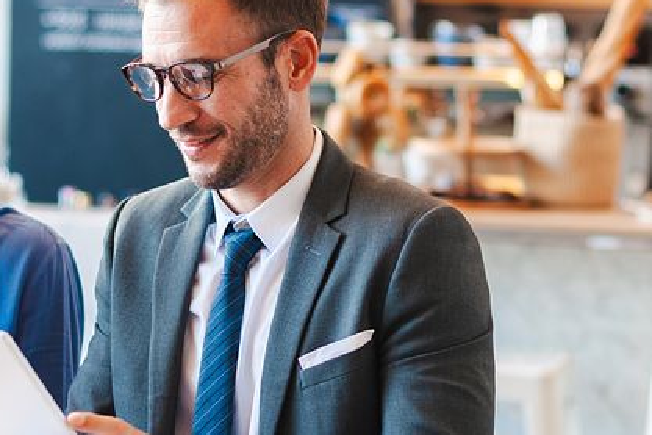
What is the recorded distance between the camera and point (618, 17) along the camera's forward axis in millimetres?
4066

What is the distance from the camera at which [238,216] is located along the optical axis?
77.1 inches

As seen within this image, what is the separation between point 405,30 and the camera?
6.82 meters

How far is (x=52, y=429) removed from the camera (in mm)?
1548

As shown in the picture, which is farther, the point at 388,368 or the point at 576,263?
the point at 576,263

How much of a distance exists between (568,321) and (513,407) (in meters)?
0.25

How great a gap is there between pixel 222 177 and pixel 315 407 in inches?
10.5

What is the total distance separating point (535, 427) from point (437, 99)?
1.86m

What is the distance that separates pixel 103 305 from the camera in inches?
83.0

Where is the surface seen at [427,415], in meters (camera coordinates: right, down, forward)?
(0.11, 0.21, 1.81)

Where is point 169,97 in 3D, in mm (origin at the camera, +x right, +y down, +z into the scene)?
(-166, -127, 1850)

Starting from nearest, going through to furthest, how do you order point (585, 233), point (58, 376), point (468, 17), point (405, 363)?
point (405, 363)
point (58, 376)
point (585, 233)
point (468, 17)

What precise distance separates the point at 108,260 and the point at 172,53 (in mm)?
336

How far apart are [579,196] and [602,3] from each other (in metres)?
2.57

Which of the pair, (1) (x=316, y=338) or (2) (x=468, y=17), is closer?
(1) (x=316, y=338)

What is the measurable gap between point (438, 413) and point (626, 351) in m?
2.30

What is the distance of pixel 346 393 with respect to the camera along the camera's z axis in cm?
186

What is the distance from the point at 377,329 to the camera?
1865 millimetres

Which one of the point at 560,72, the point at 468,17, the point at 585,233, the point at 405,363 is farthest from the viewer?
the point at 468,17

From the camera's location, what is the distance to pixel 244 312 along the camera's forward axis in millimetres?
1938

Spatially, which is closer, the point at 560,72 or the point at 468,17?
the point at 560,72

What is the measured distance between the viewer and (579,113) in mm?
4106

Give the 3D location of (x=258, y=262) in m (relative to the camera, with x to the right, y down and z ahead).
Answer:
(-0.08, 0.05, 1.95)
